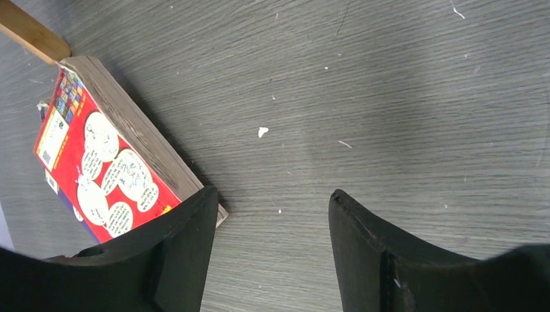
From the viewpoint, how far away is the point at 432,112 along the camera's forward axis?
181 millimetres

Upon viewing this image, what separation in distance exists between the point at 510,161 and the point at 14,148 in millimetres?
614

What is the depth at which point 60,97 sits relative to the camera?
296mm

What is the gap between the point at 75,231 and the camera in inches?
17.31

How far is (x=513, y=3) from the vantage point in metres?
0.152

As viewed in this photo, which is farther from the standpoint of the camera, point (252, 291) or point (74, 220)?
point (74, 220)

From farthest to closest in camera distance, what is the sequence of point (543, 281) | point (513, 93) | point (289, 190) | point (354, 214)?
point (289, 190)
point (513, 93)
point (354, 214)
point (543, 281)

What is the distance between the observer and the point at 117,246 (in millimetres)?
79

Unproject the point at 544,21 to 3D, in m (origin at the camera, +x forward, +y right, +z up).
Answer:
(0.148, 0.126, 0.063)

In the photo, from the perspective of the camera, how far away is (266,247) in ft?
0.872

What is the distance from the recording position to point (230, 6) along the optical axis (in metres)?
0.235

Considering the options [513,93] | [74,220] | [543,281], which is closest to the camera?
[543,281]

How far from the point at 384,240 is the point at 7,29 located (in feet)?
1.293

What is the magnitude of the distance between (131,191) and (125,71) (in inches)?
4.77

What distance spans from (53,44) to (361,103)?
33.2 centimetres

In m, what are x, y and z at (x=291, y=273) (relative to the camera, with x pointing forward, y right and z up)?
(0.258, 0.014, -0.094)

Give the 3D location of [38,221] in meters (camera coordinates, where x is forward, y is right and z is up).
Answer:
(0.499, -0.368, -0.102)

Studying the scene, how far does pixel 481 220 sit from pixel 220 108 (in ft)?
0.642

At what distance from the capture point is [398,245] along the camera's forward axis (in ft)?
0.264

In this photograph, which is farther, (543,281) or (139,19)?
(139,19)

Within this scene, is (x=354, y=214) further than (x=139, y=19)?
No

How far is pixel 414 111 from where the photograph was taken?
0.608ft

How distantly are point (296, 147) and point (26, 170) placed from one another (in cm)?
46.5
